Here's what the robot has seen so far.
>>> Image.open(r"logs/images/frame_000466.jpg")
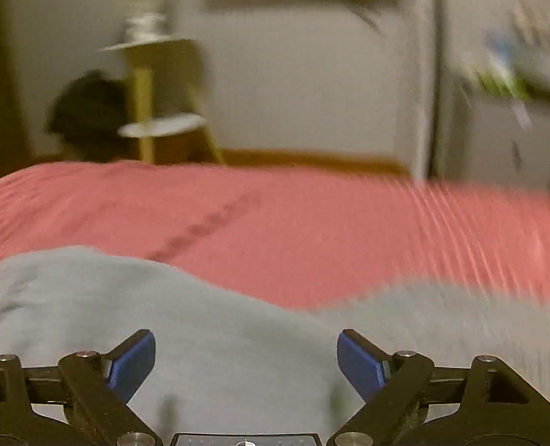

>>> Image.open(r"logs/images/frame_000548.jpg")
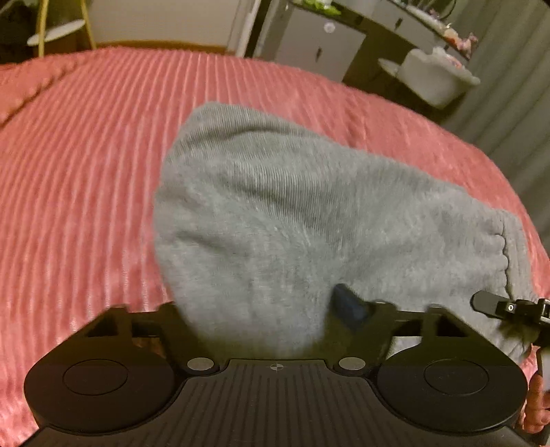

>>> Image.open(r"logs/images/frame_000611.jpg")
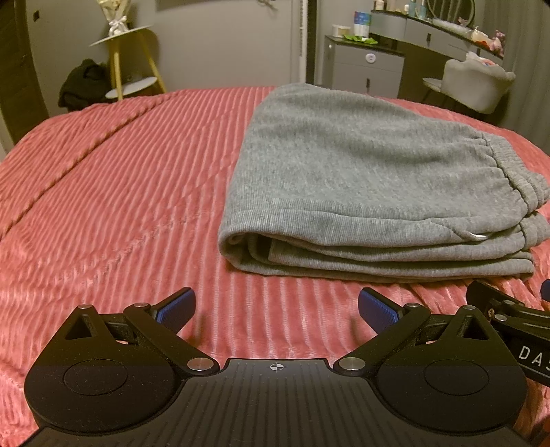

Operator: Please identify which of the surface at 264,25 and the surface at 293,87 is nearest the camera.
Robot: The surface at 293,87 is in front.
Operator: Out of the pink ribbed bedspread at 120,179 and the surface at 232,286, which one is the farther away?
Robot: The pink ribbed bedspread at 120,179 is farther.
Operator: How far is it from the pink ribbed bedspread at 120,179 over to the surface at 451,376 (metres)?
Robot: approx 0.360m
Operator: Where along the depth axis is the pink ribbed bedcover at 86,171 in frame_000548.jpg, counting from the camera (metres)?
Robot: It's about 0.162m away.
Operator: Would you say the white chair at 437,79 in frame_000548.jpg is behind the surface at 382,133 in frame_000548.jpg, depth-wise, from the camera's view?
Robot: yes
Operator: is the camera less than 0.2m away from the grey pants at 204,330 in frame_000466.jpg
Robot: no
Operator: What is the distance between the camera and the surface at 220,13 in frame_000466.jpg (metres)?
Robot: Close to 1.607m.
